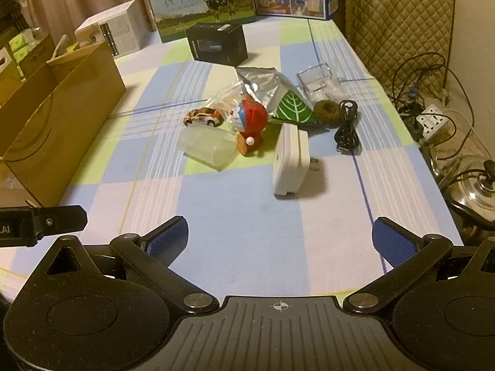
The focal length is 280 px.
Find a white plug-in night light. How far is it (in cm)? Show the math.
Pixel: (290, 160)
Endpoints: (287, 194), (297, 126)
Size in pixels = √((297 - 287)² + (194 - 126)²) = 69 px
True size ≈ 7.4 cm
Distance = focal length · true size / size in pixels = 280 · 7.4 / 69 = 30.0 cm
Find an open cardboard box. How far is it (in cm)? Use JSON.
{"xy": [55, 124], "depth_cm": 33.1}
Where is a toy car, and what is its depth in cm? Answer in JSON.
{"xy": [202, 117], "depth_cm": 41.7}
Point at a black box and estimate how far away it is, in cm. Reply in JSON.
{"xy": [216, 43], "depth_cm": 52.5}
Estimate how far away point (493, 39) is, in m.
0.592
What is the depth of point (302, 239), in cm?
27.4
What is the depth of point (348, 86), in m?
0.459
